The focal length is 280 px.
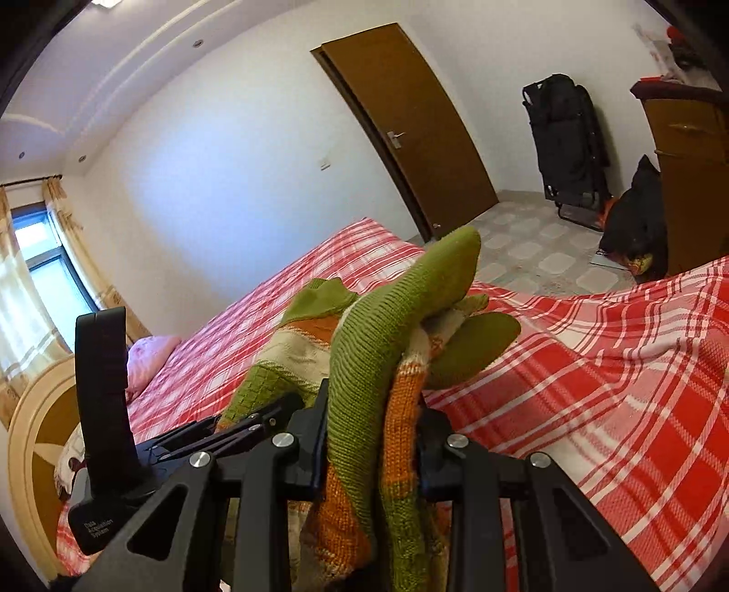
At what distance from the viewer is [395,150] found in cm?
194.6

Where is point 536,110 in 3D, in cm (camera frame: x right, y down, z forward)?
(103.2, -123.9, 113.6)

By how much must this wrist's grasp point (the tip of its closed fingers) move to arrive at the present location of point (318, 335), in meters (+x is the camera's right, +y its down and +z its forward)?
(-0.039, -0.019, 0.087)

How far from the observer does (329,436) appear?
80 millimetres

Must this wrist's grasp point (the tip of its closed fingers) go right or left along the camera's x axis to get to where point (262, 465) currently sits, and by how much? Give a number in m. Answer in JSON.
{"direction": "left", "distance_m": 0.030}

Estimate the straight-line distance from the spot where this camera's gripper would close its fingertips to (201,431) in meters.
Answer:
0.136

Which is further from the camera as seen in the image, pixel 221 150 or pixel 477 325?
pixel 221 150

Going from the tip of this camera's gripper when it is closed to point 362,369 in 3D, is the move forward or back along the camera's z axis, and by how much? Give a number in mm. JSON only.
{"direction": "back", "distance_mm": 45}

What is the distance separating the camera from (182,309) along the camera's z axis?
7.075ft

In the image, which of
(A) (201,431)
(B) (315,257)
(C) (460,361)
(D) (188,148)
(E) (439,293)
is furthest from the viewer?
(D) (188,148)

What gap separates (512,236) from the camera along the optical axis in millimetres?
1707

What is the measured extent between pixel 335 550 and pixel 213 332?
1.281m

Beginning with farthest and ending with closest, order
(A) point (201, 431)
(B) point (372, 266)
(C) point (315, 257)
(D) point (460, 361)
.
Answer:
(C) point (315, 257) > (B) point (372, 266) > (A) point (201, 431) > (D) point (460, 361)

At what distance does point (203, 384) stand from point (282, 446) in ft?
2.362

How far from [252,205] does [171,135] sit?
1074 millimetres

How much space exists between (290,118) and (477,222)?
5.906ft

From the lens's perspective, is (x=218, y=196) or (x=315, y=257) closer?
(x=315, y=257)

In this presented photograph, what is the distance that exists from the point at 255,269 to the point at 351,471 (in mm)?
2357

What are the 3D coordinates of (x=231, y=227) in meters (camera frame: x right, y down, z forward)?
(-1.115, -0.703, 2.036)

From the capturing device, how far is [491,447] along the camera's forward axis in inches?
7.18

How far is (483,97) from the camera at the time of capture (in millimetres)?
1581

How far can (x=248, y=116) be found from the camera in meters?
1.703

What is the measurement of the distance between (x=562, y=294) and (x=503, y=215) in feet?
4.117

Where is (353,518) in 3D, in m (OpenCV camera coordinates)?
(-0.004, 0.061, 0.068)

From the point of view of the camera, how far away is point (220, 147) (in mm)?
1754

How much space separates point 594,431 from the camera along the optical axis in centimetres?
13.5

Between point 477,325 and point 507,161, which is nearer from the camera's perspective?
point 477,325
